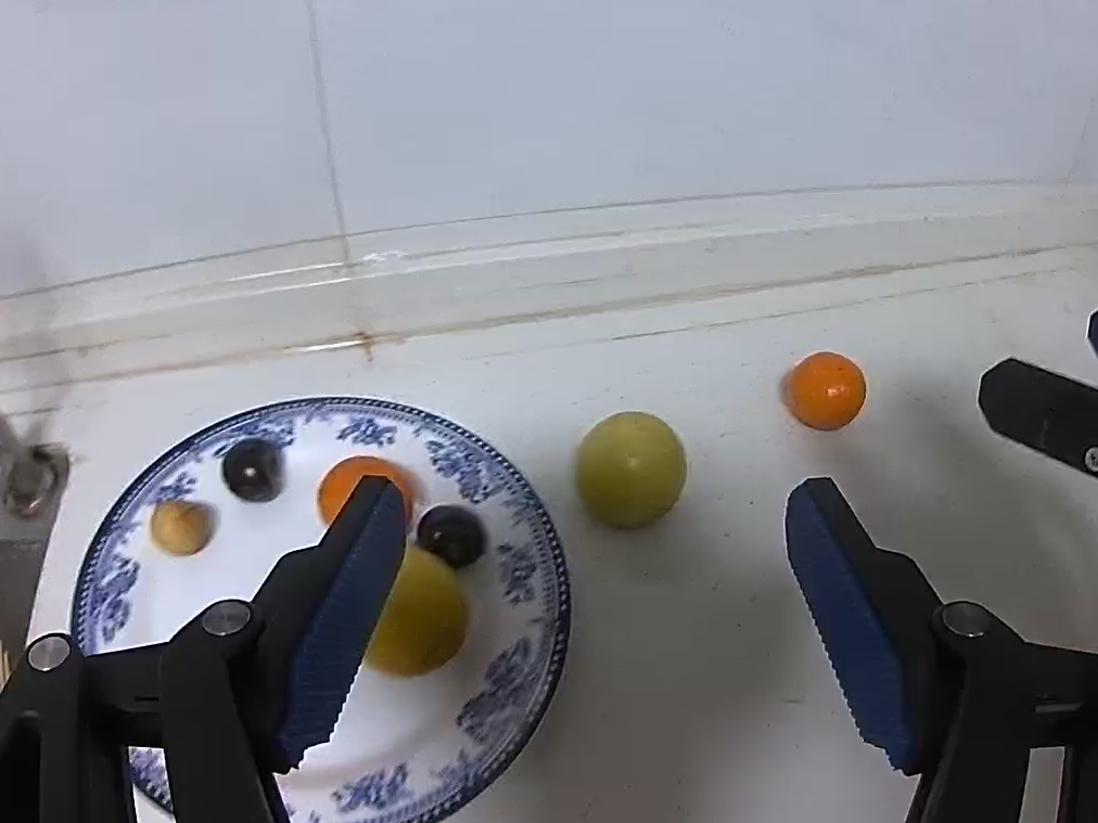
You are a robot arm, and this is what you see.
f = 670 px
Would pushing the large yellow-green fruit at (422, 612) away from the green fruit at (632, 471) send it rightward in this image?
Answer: no
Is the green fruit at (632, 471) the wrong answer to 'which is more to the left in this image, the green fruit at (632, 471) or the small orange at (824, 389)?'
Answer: no
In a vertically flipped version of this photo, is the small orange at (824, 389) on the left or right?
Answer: right
